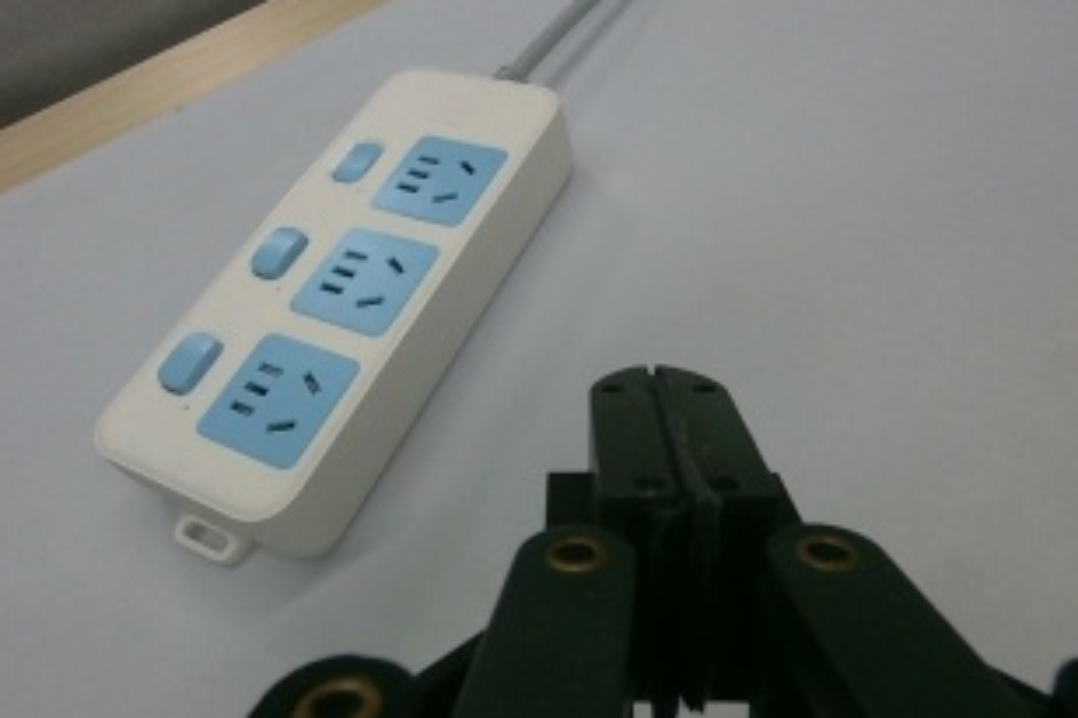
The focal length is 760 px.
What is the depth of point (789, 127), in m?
0.273
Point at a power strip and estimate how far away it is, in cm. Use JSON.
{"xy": [348, 302], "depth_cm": 21.4}
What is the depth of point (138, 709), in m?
0.191
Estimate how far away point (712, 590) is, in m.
0.080
